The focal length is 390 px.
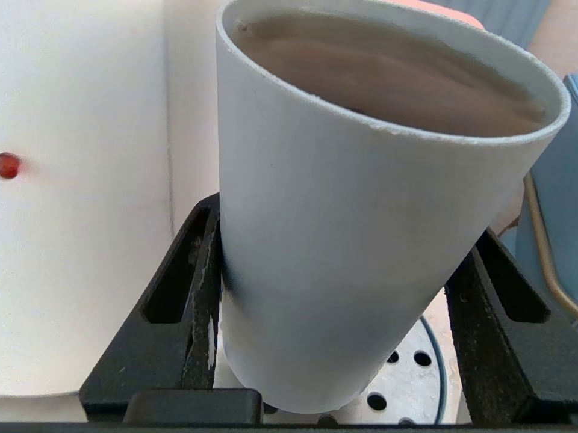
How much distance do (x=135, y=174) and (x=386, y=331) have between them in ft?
0.278

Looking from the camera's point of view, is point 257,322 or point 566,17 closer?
point 257,322

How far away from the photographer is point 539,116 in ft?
0.253

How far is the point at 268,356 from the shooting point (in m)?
0.102

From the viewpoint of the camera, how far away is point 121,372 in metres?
0.065

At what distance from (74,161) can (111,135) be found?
12 millimetres

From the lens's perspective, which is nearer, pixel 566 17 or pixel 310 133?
pixel 310 133

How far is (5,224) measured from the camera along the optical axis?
0.112 m

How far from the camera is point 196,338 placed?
3.02 inches

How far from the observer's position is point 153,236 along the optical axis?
139mm

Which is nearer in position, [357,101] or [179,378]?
[179,378]

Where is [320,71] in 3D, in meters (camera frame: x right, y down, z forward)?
(0.008, -0.039, 0.105)

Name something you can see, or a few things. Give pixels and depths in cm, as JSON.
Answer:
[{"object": "cup", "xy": [362, 210], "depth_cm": 5.9}, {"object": "drip tray", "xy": [410, 385], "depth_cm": 16.7}]

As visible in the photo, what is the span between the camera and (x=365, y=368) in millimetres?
107

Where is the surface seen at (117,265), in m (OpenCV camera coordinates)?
(-0.060, 0.017, 0.139)

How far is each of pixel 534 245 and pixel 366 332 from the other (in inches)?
29.27

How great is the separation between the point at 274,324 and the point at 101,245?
7.2 cm

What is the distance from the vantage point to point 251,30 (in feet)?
0.285
